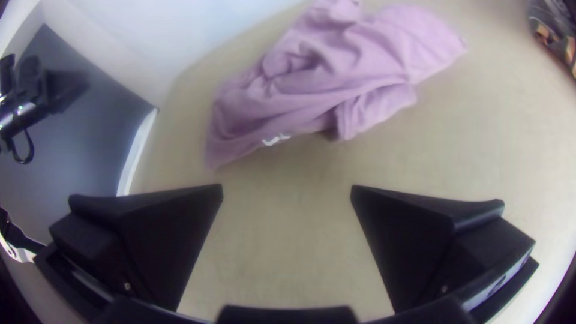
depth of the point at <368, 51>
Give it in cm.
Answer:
Around 12.7 centimetres.
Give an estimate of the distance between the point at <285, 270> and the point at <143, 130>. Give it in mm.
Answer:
Just about 1033 millimetres.
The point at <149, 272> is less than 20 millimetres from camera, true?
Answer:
no
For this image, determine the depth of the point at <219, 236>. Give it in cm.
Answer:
The depth is 20.4 centimetres.
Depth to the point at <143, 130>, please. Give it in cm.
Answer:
It's roughly 85.7 centimetres from the lens.
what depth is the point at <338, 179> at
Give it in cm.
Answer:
Approximately 16.0 centimetres.
